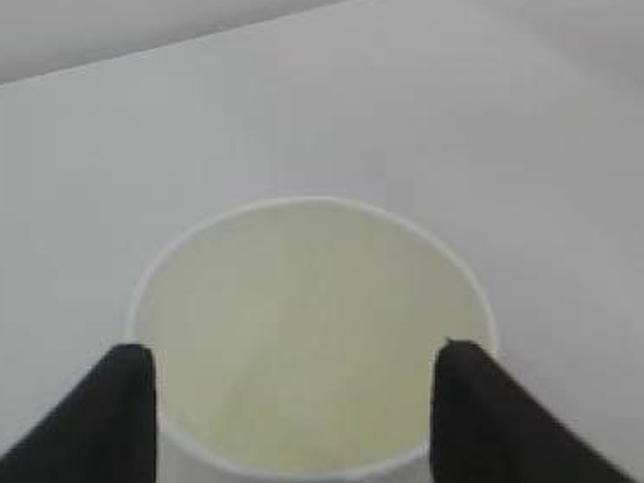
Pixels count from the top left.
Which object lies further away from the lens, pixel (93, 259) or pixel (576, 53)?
pixel (576, 53)

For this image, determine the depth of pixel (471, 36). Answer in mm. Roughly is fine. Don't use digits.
five hundred eighty-three millimetres

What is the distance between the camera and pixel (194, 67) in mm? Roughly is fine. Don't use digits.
five hundred eighteen millimetres

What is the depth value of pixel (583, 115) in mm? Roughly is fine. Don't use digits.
five hundred thirteen millimetres

